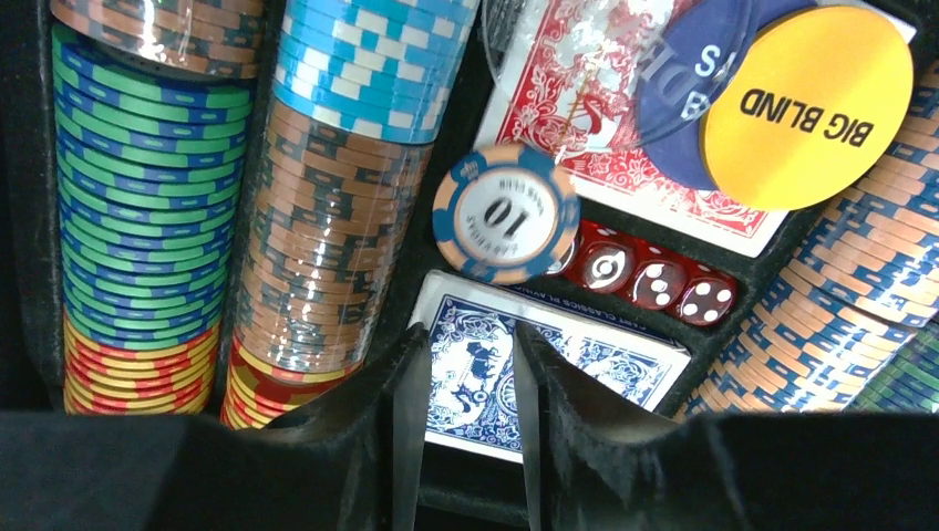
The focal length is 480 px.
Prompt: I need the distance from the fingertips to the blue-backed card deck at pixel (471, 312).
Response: 0.6 centimetres

